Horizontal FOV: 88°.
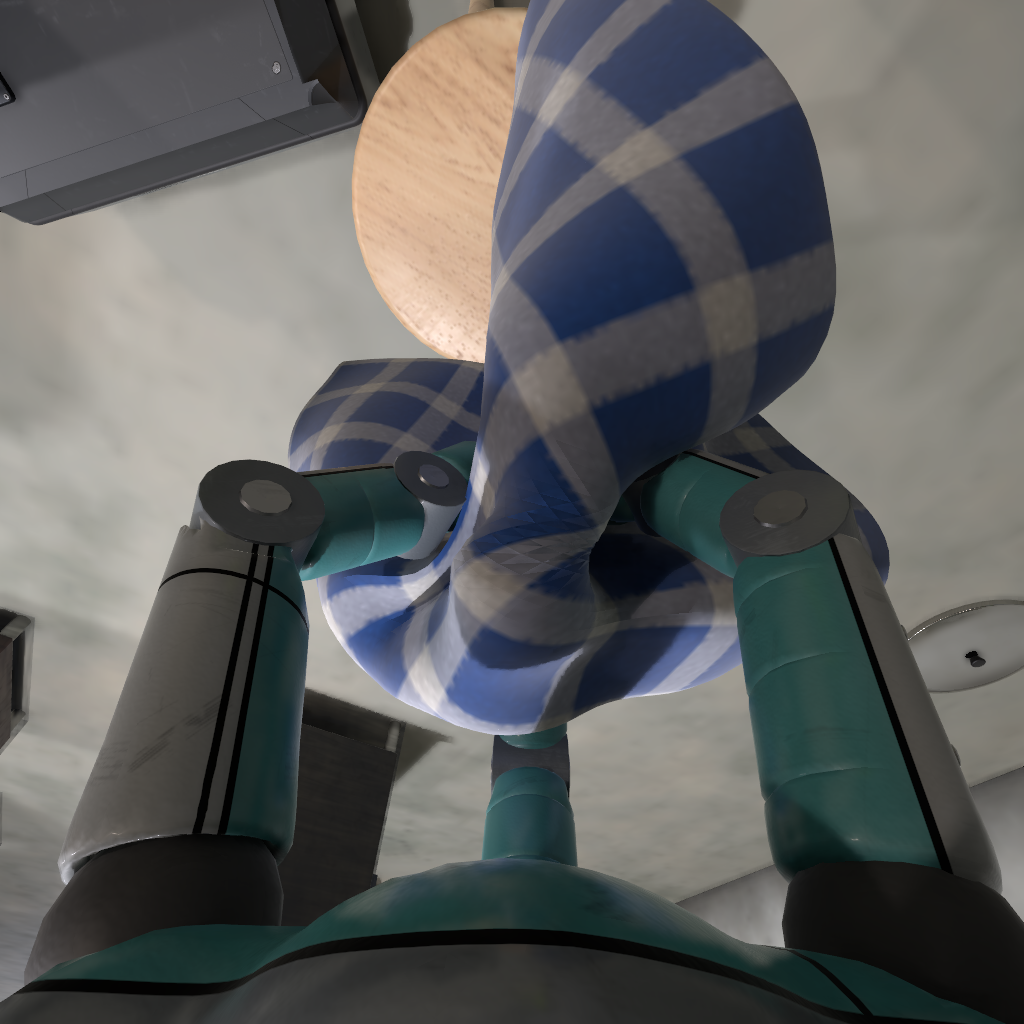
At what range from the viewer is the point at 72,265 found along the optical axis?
939 mm

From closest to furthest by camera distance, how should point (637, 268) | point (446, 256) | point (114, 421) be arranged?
point (637, 268), point (446, 256), point (114, 421)

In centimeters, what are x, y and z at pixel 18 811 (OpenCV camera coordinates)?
(-224.1, 136.0, 237.7)

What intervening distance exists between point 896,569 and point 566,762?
154.7 cm

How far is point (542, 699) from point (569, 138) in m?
0.110

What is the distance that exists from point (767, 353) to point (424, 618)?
0.083 metres

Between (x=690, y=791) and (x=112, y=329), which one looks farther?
(x=690, y=791)

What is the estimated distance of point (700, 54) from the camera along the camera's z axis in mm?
93

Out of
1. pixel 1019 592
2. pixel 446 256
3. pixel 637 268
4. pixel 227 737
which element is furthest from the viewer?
pixel 1019 592

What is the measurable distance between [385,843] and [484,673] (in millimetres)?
2904

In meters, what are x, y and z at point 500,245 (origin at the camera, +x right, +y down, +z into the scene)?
(-0.002, -0.056, 0.111)

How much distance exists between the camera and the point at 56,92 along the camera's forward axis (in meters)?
0.586

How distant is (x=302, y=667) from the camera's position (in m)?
0.066

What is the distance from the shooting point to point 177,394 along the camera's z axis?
108.7 cm

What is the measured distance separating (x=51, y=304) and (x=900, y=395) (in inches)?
64.85

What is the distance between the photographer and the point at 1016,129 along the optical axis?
0.783 meters

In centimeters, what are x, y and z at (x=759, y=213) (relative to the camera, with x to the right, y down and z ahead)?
(4.0, -4.8, 8.5)

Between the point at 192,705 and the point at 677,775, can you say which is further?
the point at 677,775

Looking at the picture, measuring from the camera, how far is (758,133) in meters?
0.087

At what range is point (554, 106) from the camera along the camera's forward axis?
0.359ft

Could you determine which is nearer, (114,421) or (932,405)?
(932,405)

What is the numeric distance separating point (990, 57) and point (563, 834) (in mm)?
1153

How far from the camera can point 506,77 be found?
0.418 meters
